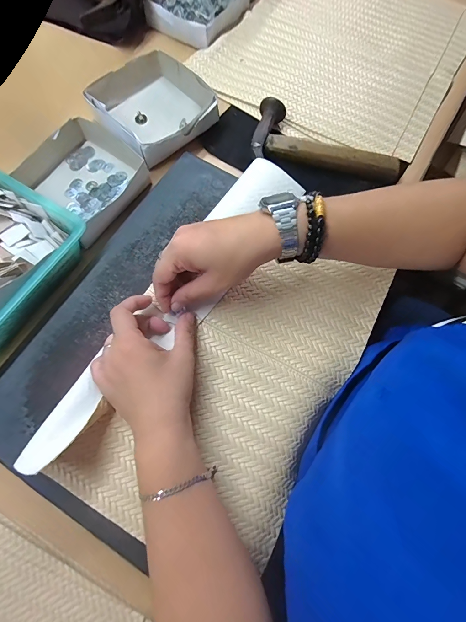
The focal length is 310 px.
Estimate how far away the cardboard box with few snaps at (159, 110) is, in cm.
44.9
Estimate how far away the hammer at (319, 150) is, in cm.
43.5
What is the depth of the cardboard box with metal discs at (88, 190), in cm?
41.2
